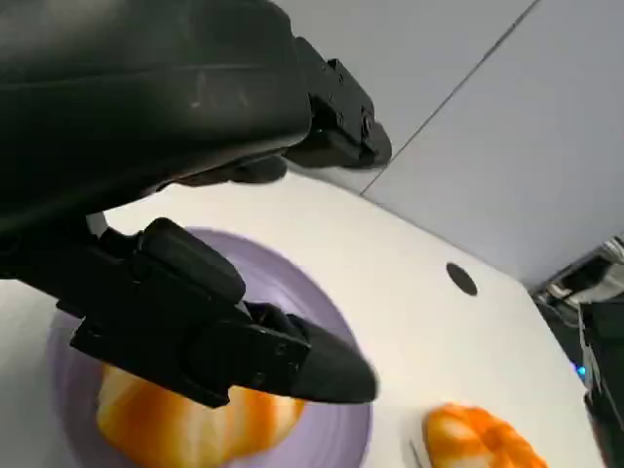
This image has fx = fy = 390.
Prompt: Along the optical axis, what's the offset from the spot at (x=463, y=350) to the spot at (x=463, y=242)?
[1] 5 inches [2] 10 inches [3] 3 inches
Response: 1

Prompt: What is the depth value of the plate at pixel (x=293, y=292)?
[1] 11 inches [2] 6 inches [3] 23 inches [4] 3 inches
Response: 1

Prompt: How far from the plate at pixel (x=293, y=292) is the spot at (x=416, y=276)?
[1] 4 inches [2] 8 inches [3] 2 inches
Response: 2

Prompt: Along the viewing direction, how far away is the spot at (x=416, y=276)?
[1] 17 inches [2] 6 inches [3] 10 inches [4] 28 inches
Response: 1

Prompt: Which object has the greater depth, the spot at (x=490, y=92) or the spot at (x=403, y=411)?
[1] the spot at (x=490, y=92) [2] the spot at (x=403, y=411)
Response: 1

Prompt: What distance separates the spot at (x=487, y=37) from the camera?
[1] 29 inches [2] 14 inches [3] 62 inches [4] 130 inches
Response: 2

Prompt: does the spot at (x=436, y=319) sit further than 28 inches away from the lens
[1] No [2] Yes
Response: 1

